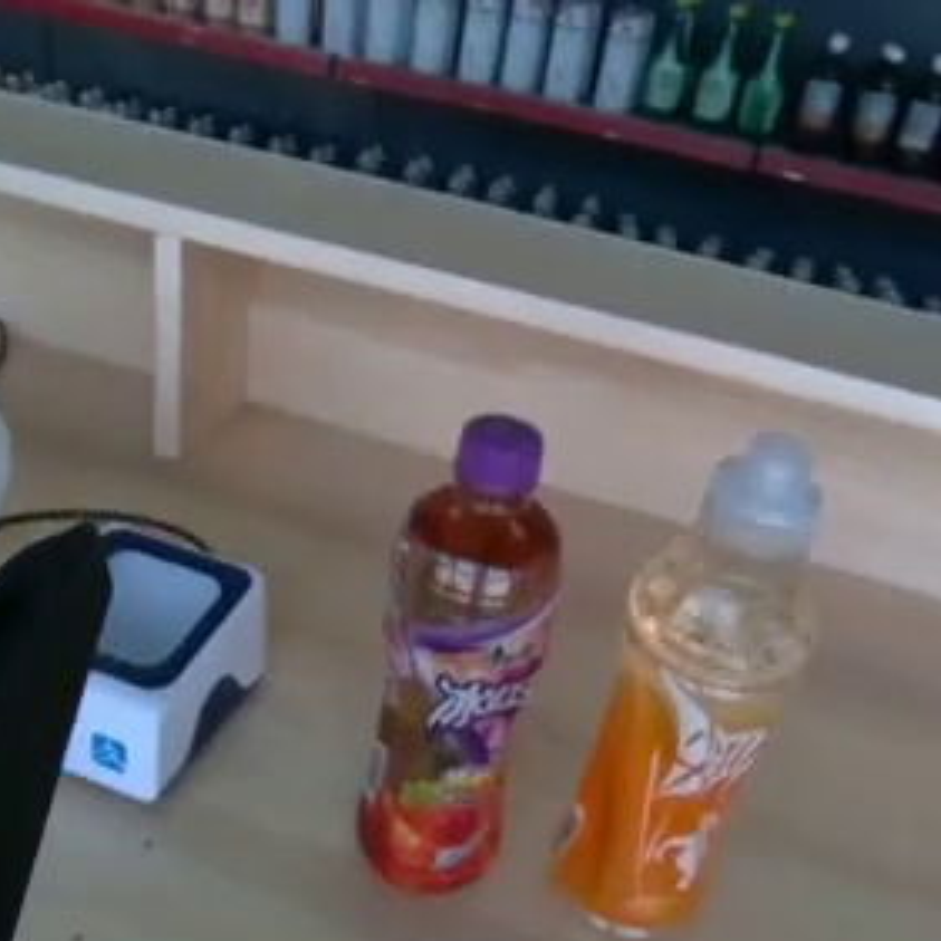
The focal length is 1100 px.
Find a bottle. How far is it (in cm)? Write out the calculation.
Pixel: (718, 601)
Edges: (625, 652), (776, 716)
Span in the image = sqrt((776 - 625)^2 + (716 - 652)^2) = 164 px
Actual span: about 5.0 cm
Distance from the camera = focal length * actual span / span in the image = 1100 * 5.0 / 164 = 33.5 cm
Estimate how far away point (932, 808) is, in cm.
53.9
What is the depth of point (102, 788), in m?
0.486
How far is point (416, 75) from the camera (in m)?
1.910
